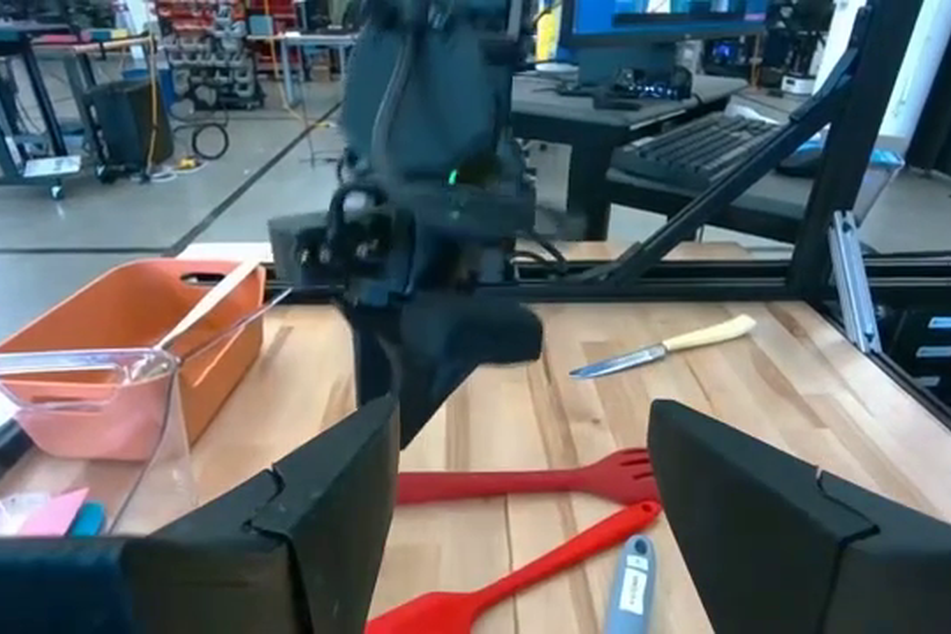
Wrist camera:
How do I reposition the tool tip sideways and up or down so it's aimed at the blue-grey utensil handle? Roughly is fine. -> Right by 82 mm, down by 190 mm
Looking at the image, how far left or right of the fingertips is the red spatula seen at column 457, row 606? Roughly is fine. -> Left by 21 mm
Given the gripper's current pointing direction, how far ahead of the fingertips is the red spatula seen at column 457, row 606? Roughly is fine. -> 147 mm
